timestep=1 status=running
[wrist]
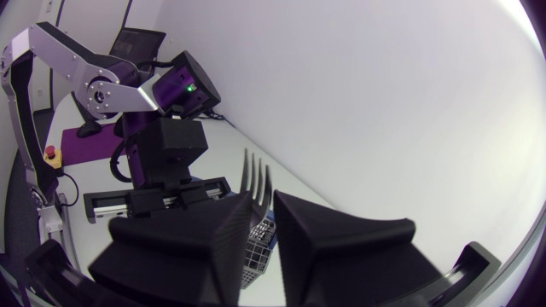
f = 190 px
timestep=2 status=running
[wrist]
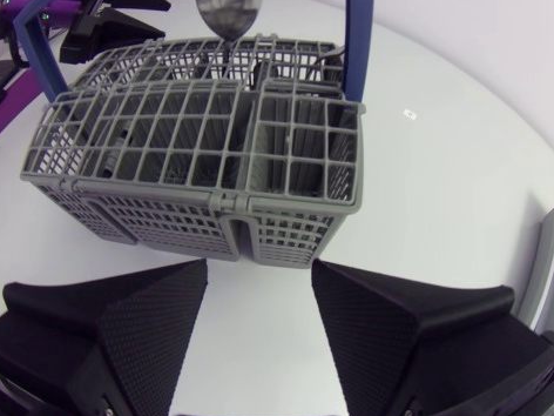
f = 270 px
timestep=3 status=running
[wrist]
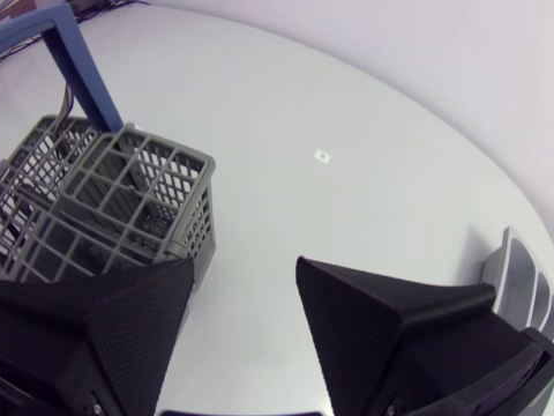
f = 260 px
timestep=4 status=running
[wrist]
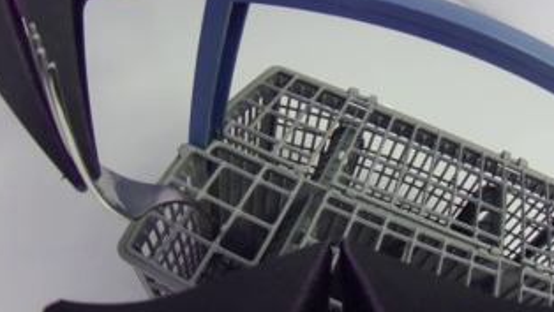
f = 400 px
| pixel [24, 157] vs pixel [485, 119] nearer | pixel [24, 157] |
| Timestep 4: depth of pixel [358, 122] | 21.4 centimetres |
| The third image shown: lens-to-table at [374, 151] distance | 32.7 centimetres |
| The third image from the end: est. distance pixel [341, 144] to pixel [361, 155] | 2.0 centimetres |
